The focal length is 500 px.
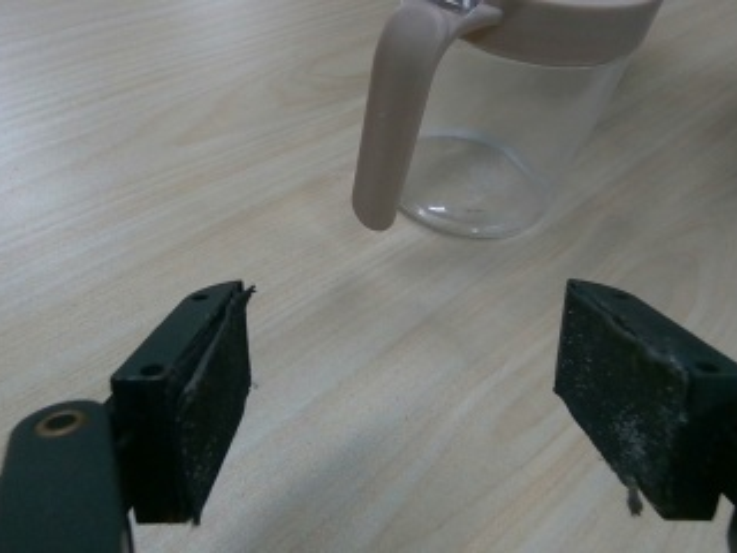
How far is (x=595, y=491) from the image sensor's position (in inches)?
5.57

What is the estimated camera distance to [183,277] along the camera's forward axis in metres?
0.17

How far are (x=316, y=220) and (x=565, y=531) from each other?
13.4cm

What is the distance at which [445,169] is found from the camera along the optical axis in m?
0.18

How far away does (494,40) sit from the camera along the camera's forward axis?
13.8 cm

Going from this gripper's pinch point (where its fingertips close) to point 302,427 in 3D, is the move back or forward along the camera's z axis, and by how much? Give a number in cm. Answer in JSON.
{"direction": "forward", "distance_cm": 3.0}

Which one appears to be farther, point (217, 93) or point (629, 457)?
point (217, 93)

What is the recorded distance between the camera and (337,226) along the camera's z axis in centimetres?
19.8

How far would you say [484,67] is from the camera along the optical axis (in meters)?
0.15

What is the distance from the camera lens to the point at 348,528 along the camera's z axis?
128 mm

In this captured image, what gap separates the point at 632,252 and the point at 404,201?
0.10 metres

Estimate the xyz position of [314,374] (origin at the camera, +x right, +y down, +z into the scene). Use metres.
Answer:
(-0.017, 0.030, 0.155)

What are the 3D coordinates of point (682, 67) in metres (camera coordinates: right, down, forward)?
(0.206, -0.137, 0.326)

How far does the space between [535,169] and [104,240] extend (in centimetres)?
15.7

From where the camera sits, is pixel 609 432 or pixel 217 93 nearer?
pixel 609 432

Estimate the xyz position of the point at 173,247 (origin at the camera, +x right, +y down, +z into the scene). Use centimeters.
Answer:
(-7.1, -1.0, 18.2)

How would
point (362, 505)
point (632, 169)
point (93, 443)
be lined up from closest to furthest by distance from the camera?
point (93, 443)
point (362, 505)
point (632, 169)

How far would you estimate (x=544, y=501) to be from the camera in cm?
13.8

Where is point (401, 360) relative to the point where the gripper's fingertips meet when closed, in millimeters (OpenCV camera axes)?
(2, 20, 49)

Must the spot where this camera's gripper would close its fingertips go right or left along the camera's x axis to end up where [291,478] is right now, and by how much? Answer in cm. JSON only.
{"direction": "left", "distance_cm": 3.0}

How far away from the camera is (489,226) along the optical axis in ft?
0.64

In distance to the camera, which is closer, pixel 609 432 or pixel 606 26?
pixel 609 432

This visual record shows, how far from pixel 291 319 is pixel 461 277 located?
0.07 metres

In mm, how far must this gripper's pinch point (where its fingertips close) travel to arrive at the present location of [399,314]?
61

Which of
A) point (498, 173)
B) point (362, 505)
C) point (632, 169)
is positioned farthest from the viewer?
point (632, 169)

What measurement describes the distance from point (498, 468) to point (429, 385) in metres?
0.03

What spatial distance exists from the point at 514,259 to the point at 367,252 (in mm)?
59
